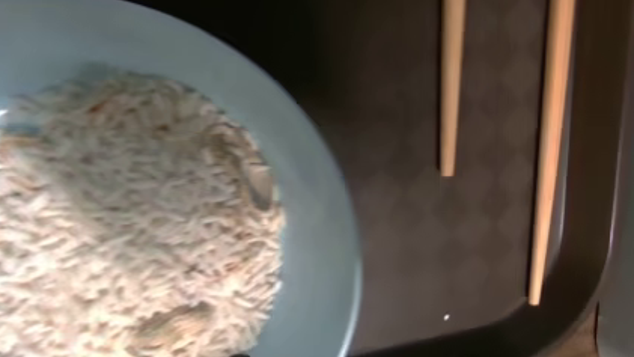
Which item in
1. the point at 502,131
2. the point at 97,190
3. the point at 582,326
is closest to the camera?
the point at 97,190

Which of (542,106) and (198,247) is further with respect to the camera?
(542,106)

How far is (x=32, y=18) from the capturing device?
0.098m

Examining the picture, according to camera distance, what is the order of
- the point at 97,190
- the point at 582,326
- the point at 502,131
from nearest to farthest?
1. the point at 97,190
2. the point at 502,131
3. the point at 582,326

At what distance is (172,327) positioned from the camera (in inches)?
5.39

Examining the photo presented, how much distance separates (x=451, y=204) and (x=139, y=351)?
108 mm

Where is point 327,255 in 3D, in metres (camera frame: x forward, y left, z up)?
(0.125, -0.003, -0.020)

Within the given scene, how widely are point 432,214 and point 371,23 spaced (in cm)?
6.6

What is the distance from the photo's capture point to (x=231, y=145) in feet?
0.455

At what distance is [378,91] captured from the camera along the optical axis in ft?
0.506

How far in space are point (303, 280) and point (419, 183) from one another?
0.054 metres

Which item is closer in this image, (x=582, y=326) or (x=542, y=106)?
(x=542, y=106)

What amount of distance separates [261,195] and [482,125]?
79 millimetres

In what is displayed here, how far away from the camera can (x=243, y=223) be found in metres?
0.140

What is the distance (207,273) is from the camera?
0.455 feet

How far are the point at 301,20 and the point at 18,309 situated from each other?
11.0 cm

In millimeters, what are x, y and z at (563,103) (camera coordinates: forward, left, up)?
(166, -86, 26)

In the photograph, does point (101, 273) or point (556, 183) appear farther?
point (556, 183)

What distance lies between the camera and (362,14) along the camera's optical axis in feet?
0.487

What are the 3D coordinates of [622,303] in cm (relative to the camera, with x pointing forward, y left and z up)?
(18.4, -12.2, -5.0)

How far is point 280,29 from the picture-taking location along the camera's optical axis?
5.69 inches

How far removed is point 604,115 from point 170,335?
157 mm

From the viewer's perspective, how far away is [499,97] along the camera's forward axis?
0.163 metres
